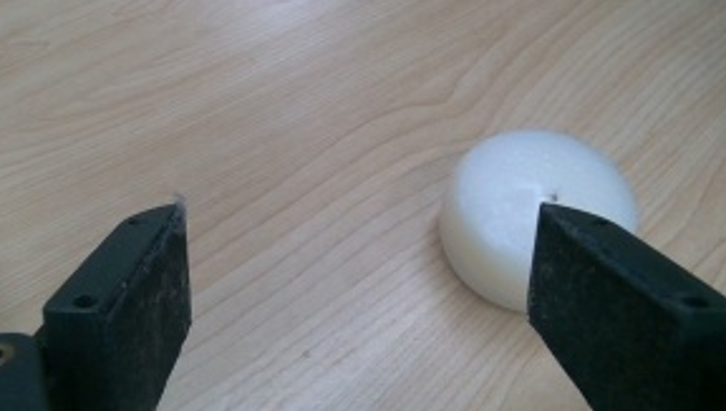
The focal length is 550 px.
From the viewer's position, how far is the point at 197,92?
262 millimetres

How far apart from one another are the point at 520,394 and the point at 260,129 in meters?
0.15

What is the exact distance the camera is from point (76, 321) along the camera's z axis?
6.3 cm

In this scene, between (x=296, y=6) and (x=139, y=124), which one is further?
(x=296, y=6)

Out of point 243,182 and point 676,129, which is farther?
point 676,129

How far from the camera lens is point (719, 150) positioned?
259mm

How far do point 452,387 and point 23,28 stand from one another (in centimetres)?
28.2

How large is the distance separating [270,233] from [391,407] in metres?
0.08

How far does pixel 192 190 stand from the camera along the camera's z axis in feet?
0.76

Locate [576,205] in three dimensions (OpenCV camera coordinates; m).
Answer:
(0.071, 0.000, 0.194)

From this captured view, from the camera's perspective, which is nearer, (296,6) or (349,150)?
(349,150)

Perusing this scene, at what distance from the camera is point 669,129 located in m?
0.27

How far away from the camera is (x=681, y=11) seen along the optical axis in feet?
1.02

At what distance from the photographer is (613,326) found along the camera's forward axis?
8.2 cm

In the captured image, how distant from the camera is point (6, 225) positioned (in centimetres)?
21.7

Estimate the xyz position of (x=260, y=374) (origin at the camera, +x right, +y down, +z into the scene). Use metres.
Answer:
(-0.037, 0.060, 0.193)

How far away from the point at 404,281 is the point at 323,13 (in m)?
0.16
